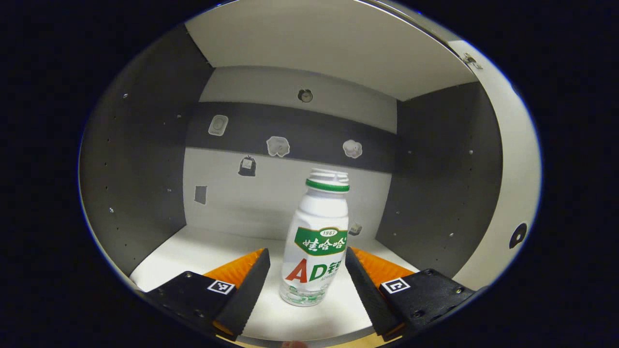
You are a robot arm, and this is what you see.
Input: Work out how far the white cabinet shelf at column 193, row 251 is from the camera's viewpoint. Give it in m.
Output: 0.194 metres
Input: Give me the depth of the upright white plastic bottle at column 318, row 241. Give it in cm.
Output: 10.7 centimetres
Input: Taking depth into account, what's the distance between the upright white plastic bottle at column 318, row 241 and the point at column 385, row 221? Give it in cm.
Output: 32.6 centimetres
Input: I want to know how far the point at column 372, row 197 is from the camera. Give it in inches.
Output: 14.1 inches
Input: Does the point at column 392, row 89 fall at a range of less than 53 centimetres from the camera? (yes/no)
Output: yes
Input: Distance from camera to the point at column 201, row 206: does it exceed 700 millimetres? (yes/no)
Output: no
